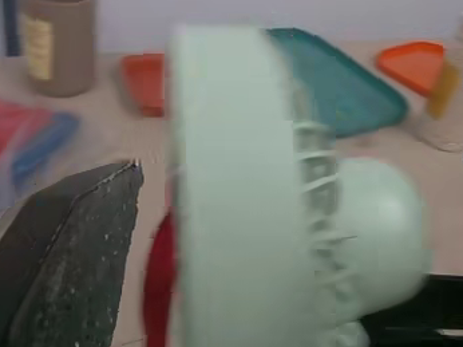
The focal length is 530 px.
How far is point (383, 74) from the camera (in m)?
0.719
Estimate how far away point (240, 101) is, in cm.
9.9
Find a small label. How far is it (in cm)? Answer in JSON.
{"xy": [35, 28], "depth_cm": 46.9}
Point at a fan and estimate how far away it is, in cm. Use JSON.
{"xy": [300, 241], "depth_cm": 8.8}
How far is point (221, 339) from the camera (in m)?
0.084
